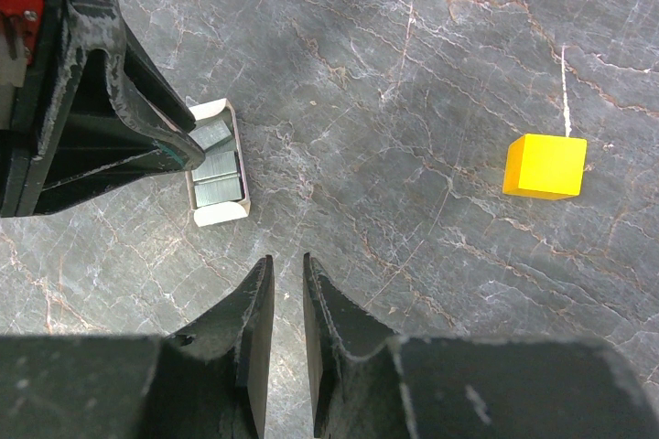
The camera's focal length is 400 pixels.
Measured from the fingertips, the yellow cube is 12.6 cm away.
